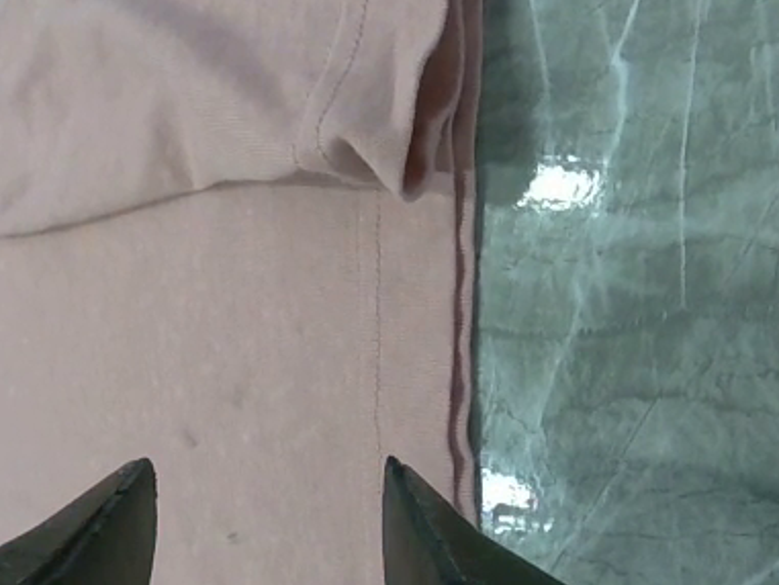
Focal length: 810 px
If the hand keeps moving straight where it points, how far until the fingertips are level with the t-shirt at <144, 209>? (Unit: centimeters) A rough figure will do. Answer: Roughly 11 cm.
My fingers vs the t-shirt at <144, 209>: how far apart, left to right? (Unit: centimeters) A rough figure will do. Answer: 4 cm to the left, roughly.
